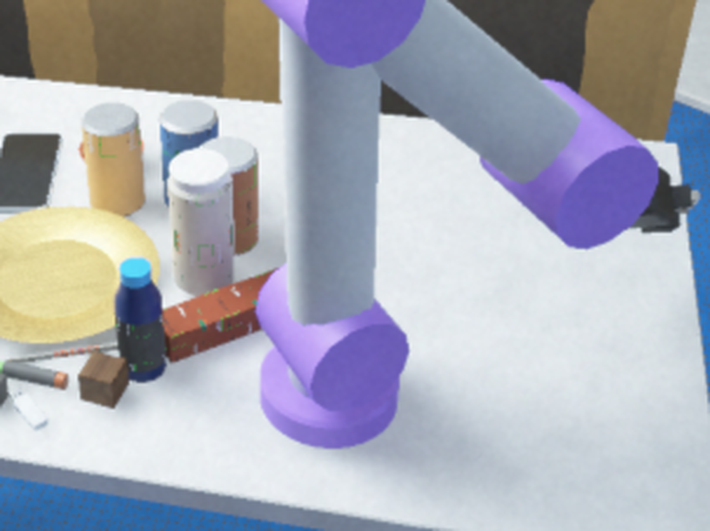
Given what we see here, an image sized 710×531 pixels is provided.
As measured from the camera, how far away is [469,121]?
3.237ft

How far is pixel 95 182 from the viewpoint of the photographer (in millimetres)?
1388

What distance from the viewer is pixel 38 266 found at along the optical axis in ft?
4.402

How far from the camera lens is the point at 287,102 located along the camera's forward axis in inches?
38.26

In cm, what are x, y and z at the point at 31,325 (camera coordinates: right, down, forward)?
(-33.2, 6.3, 126.1)

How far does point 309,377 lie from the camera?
1.106 metres

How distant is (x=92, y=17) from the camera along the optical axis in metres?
1.740

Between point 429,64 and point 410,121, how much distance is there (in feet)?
2.155

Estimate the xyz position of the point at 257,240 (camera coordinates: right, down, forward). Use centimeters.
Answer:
(-10.8, -2.7, 138.9)

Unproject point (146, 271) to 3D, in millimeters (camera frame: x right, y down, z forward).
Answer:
(-193, 6, 1152)

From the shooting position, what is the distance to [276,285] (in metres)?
1.153

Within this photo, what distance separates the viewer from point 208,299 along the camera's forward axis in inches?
49.90

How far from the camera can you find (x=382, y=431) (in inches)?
46.65

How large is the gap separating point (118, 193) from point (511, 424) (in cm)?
50.6
